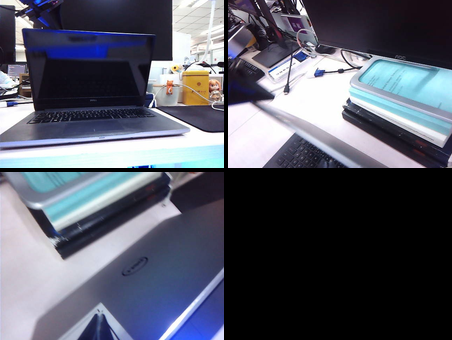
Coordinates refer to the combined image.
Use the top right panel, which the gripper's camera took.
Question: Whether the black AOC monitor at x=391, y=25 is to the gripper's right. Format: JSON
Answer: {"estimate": true}

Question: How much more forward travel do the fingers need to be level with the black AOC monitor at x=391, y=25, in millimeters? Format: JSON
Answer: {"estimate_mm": 289}

